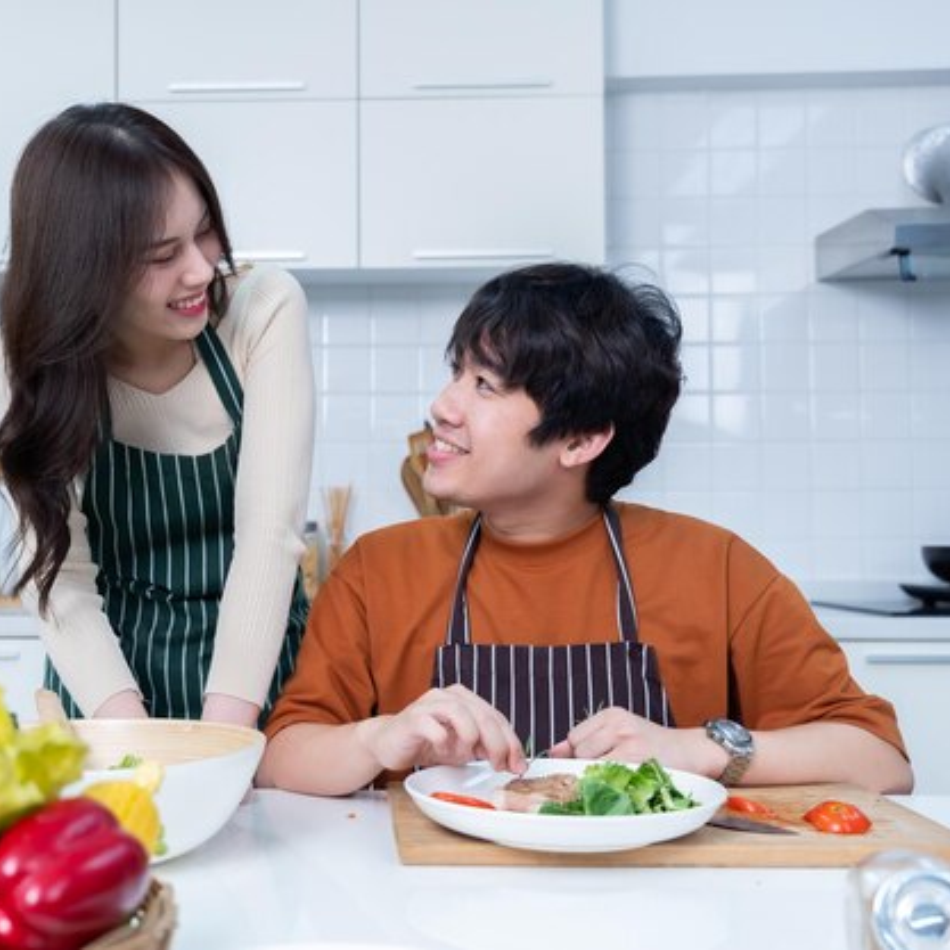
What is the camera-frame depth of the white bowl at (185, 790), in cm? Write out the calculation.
Opposite edges: (63, 792), (248, 791)
True size across the view: about 14.2 cm
Size in pixels = sqrt((248 - 63)^2 + (792 - 791)^2) = 185 px
Focal length: about 1330 px
Distance = focal length * true size / size in pixels = 1330 * 14.2 / 185 = 102.1 cm
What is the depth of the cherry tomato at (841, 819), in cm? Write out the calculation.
Opposite edges: (804, 814), (872, 822)
True size across the view: about 5.7 cm
Size in pixels = sqrt((872 - 804)^2 + (822 - 814)^2) = 68 px
Distance = focal length * true size / size in pixels = 1330 * 5.7 / 68 = 111.5 cm
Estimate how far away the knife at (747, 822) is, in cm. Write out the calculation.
Opposite edges: (713, 817), (793, 834)
True size across the view: about 6.8 cm
Size in pixels = sqrt((793 - 713)^2 + (834 - 817)^2) = 82 px
Distance = focal length * true size / size in pixels = 1330 * 6.8 / 82 = 110.3 cm
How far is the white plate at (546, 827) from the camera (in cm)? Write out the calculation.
Opposite edges: (407, 793), (728, 793)
True size across the view: about 23.8 cm
Size in pixels = 728 - 407 = 321 px
Distance = focal length * true size / size in pixels = 1330 * 23.8 / 321 = 98.6 cm
